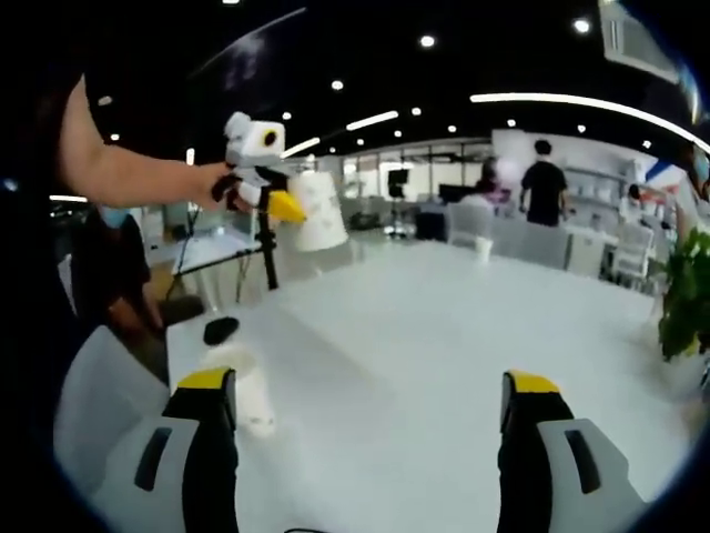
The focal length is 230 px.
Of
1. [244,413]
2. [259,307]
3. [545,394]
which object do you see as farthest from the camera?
[259,307]

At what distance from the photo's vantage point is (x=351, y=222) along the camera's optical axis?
5.54 metres

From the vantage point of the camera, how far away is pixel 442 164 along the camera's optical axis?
16.732 ft

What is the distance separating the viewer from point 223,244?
0.63 m

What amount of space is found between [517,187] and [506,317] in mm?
2715

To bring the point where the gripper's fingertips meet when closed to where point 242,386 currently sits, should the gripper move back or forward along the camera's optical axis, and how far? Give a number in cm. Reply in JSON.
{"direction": "forward", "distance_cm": 6.3}

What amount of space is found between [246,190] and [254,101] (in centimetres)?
46.2

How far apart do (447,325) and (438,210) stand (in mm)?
4168

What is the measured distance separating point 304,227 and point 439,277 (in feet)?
1.91

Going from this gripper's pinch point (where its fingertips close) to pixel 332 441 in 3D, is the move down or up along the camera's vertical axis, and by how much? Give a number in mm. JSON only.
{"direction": "down", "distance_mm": 151}

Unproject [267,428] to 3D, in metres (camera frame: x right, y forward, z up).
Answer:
(-0.123, 0.228, -0.198)

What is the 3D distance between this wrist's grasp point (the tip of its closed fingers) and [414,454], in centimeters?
17.9

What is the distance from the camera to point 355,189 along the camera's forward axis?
225.41 inches

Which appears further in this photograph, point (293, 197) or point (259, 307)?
point (259, 307)

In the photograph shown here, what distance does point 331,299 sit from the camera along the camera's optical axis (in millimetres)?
609

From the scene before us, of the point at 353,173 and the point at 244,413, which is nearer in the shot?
the point at 244,413

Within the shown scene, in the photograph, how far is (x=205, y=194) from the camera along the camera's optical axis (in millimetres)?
264

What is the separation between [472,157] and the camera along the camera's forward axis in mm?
4616

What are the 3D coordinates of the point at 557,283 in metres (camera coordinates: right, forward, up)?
(0.663, 0.616, -0.046)

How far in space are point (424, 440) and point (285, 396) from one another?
20.3 cm

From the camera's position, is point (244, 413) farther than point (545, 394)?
Yes

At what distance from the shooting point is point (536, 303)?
1.672 feet

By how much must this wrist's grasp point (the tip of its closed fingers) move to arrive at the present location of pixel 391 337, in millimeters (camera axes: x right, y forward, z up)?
(37, 315, -74)

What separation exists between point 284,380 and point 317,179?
0.30m

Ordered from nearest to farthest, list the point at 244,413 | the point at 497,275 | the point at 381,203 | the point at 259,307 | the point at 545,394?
the point at 545,394, the point at 244,413, the point at 259,307, the point at 497,275, the point at 381,203

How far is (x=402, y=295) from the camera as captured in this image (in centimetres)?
61.6

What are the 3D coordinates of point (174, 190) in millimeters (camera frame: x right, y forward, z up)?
(-280, 244, 117)
